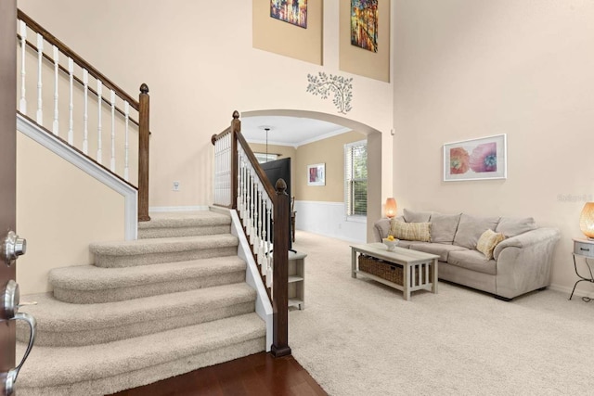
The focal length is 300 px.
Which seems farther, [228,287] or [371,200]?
[371,200]

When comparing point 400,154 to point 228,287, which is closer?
point 228,287

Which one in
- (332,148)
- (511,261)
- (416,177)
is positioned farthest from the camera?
(332,148)

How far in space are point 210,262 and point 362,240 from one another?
16.2 ft

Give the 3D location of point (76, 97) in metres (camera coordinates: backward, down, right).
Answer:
(-3.37, -1.13, -2.49)

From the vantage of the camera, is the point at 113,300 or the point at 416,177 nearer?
the point at 113,300

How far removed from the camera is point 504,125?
162 inches

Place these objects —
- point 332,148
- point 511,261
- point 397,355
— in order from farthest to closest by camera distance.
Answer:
point 332,148 > point 511,261 > point 397,355

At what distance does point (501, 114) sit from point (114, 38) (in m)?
5.15

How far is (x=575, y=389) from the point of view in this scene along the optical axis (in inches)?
70.1

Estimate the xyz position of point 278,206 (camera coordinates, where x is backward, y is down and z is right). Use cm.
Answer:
(-222, 6, -14)

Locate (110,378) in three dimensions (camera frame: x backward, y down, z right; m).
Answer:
(-1.74, 1.06, -1.09)

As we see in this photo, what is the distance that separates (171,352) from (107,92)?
3093mm

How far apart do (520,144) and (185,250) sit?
432cm

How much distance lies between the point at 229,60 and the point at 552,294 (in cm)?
511

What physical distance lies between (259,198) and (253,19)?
3.26m

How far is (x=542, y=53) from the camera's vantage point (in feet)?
12.3

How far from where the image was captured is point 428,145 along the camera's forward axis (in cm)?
514

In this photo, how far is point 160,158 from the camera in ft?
12.7

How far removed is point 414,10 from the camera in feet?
17.7

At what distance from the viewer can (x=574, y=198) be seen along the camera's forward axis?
3471 mm

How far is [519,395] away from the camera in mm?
1728

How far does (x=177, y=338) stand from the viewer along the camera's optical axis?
6.59 ft
